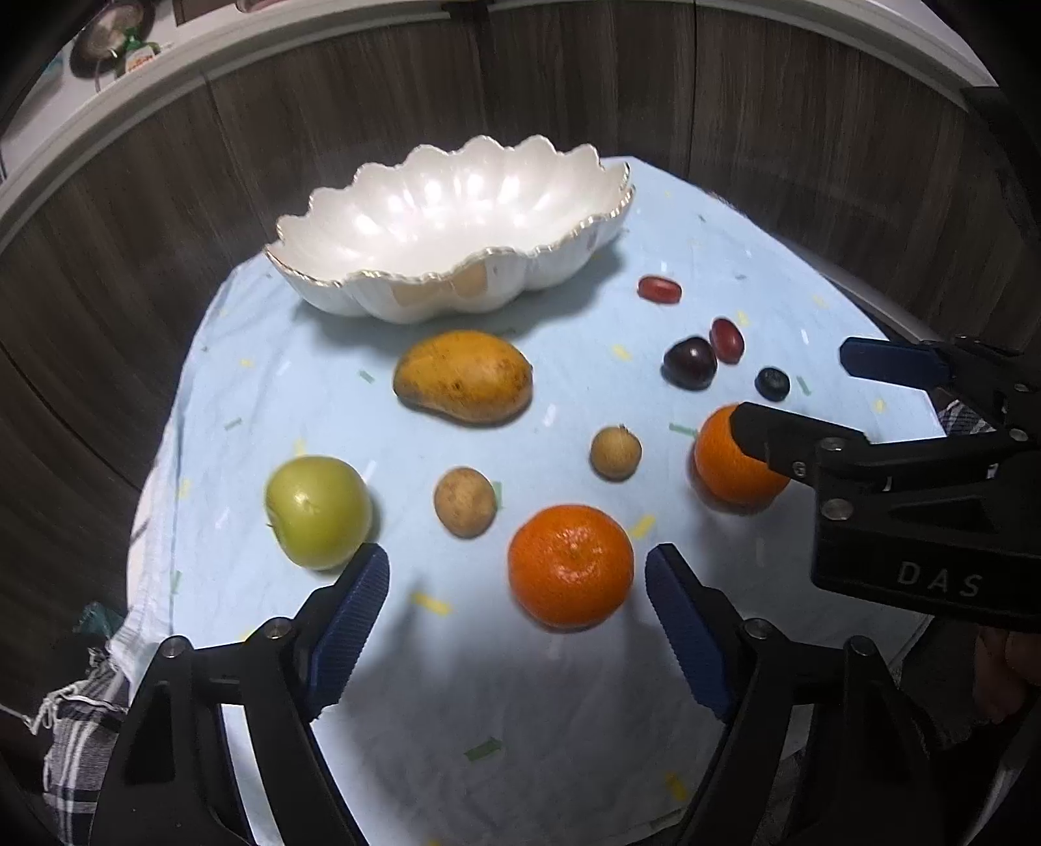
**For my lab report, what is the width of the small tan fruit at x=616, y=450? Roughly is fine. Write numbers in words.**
Two centimetres

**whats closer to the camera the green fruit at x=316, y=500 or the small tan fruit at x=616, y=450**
The green fruit

